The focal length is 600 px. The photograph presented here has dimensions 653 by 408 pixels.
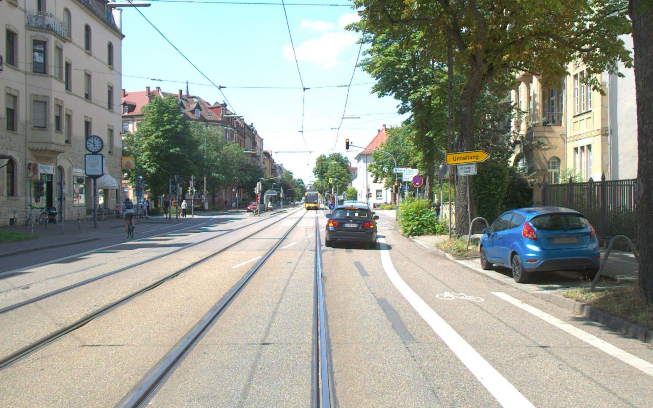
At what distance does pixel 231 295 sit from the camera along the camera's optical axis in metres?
9.94

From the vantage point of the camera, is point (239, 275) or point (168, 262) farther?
point (168, 262)

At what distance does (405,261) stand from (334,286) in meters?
5.41

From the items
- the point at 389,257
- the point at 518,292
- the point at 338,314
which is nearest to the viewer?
the point at 338,314

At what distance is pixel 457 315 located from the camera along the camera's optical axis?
840cm

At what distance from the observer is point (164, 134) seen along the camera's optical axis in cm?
6973

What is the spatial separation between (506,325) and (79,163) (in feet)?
136

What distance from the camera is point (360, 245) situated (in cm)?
2148

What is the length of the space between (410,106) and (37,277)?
757 inches

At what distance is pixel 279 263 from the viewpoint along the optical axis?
1498cm

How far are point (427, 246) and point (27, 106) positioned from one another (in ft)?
85.7

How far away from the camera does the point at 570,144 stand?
35380 mm

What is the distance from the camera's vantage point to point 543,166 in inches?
1415

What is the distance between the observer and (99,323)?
25.4 ft

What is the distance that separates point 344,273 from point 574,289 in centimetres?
463

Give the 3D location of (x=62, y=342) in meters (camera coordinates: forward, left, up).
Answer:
(6.71, 2.90, -1.45)

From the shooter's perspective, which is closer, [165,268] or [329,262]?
[165,268]

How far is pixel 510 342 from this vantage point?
22.3 ft

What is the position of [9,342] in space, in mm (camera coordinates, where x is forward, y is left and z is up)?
(6712, 3477, -1455)

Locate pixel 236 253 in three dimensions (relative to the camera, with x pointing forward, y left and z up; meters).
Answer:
(17.86, 2.63, -1.40)

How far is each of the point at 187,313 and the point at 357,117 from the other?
46.4m

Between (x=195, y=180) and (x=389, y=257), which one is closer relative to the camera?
(x=389, y=257)

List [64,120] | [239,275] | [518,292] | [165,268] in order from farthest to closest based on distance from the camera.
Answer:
[64,120], [165,268], [239,275], [518,292]
